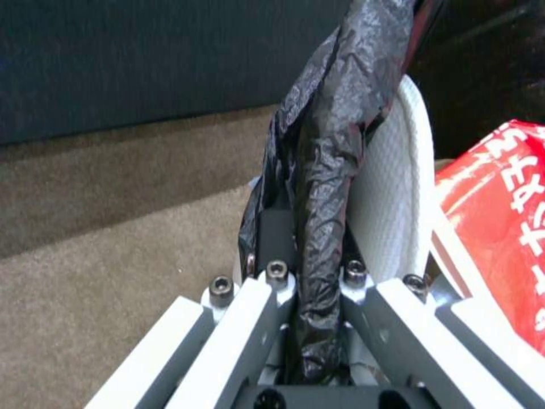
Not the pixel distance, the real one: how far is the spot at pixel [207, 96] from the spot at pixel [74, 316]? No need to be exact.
30 cm
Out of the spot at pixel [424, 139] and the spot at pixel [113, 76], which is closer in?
the spot at pixel [424, 139]
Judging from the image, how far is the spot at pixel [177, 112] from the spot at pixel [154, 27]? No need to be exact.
8 cm
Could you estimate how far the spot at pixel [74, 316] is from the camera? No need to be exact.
39 cm
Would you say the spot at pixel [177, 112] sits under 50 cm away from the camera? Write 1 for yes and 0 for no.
1
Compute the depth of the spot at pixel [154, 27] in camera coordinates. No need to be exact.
25 cm
